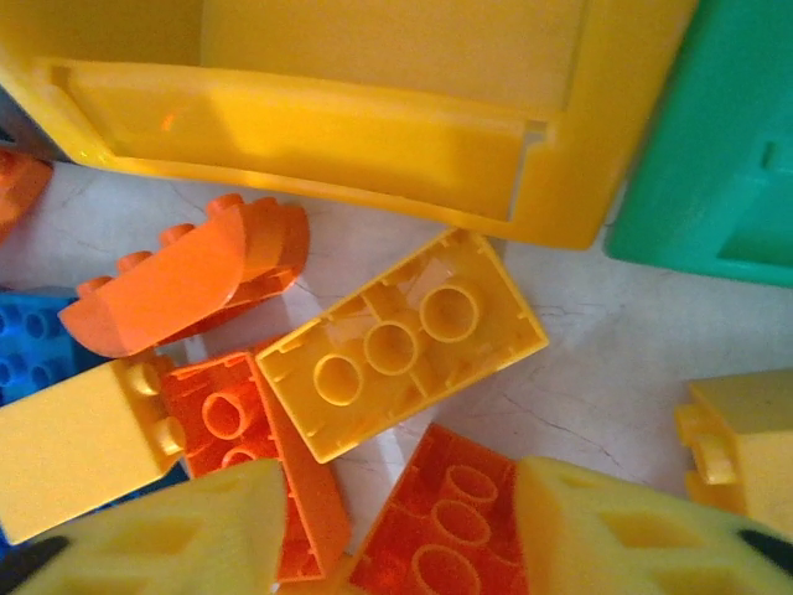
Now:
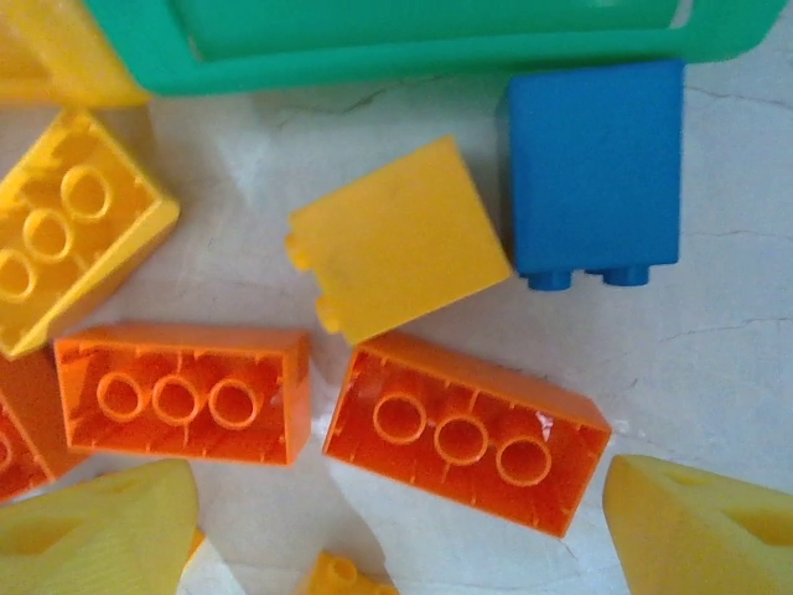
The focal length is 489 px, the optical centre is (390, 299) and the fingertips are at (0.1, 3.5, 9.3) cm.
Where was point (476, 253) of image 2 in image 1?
out of view
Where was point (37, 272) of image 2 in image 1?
[368, 380]
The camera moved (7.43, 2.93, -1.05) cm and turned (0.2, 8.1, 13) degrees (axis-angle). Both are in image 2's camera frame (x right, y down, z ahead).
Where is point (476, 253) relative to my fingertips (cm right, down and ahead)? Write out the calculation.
Match in image 1: out of view, so can't triangulate
Depth by eye ≈ 10.0 cm
Right of the camera = (x − centre x) × depth ÷ focal length = (476 − 390) × 10.0 ÷ 489 = 1.8 cm
Down from the camera = (y − centre y) × depth ÷ focal length = (253 − 299) × 10.0 ÷ 489 = -0.9 cm
Offset = (right, down, depth) − fingertips = (1.8, -0.9, 10.0) − (0.1, 3.5, 9.3) = (1.7, -4.4, 0.7) cm
Between the fingers? no
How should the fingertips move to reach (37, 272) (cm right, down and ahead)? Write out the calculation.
Match in image 1: (368, 380)
Lens distortion: small
Without the rotation = (368, 380) rotated by (-0.2, -8.1, -13) degrees = (318, 394)
Shift in x = 318 − 37 = 281 px
Pixels from centre = 318 − 390 = -72 px
Depth = (focal length × move right − pixels from centre × move ahead) ÷ shift = (489 × 7.43 − (-72) × (-1.05)) ÷ 281 = (3633.27 − 75.6) ÷ 281 = 3557.67 ÷ 281 = 12.7 cm
Right of the camera = (x − centre x) × depth ÷ focal length = (37 − 390) × 12.7 ÷ 489 = -9.2 cm
Down from the camera = (y − centre y) × depth ÷ focal length = (272 − 299) × 12.7 ÷ 489 = -0.7 cm
Offset = (right, down, depth) − fingertips = (-9.2, -0.7, 12.7) − (0.1, 3.5, 9.3) = (-9.3, -4.2, 3.4) cm
Between the fingers? no
